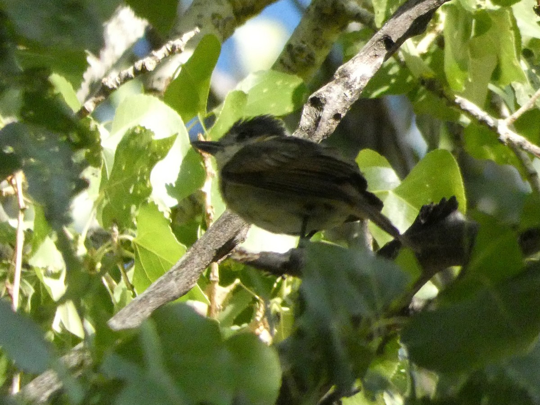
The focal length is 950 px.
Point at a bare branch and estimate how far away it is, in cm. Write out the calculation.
Pixel: (184, 271)
Endpoints: (115, 329), (241, 220)
Size in the image = √((241 - 115)² + (329 - 220)²) = 167 px
True size ≈ 10.9 cm
Depth = focal length · true size / size in the image = 950 · 10.9 / 167 = 62.0 cm
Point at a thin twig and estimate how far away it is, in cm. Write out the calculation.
Pixel: (18, 259)
Endpoints: (13, 393), (20, 172)
Size in the image = √((20 - 13)² + (393 - 172)²) = 221 px
True size ≈ 14.1 cm
Depth = focal length · true size / size in the image = 950 · 14.1 / 221 = 60.6 cm
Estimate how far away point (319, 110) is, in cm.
73.8
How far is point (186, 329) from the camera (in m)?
0.407
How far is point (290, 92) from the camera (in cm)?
84.5
